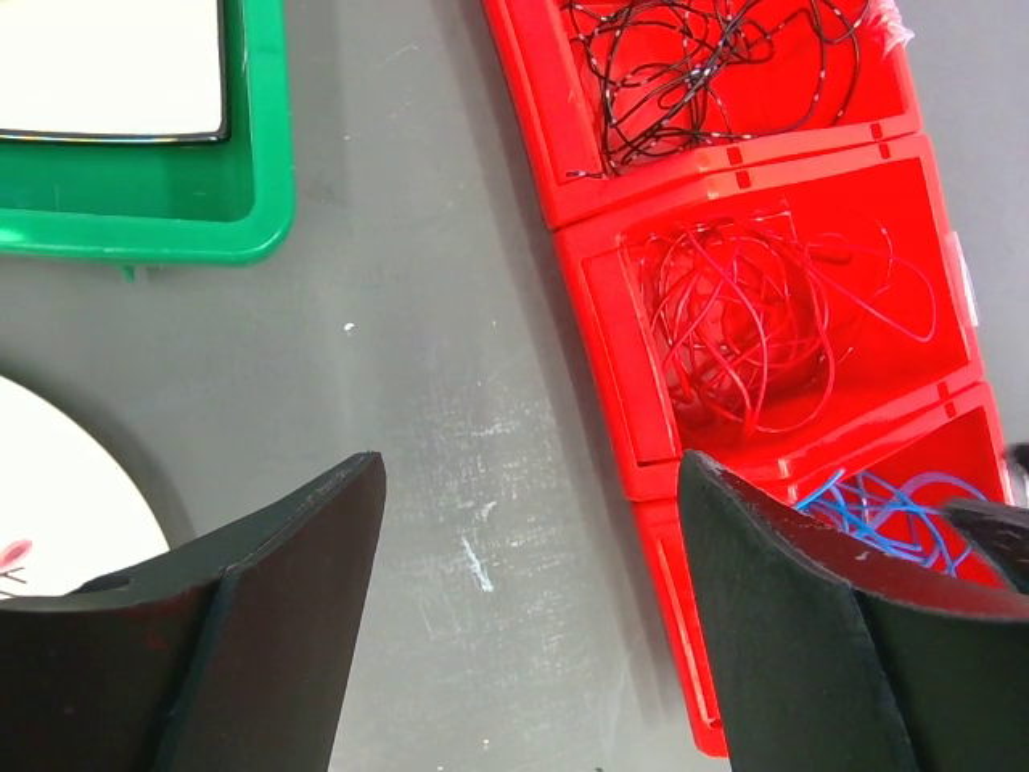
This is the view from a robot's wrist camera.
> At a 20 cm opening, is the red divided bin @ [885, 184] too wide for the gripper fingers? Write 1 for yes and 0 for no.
0
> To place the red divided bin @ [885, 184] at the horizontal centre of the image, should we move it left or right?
left
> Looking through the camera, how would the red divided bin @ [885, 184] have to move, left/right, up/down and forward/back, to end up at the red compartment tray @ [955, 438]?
3.8 cm right / 12.0 cm down / 0.6 cm forward
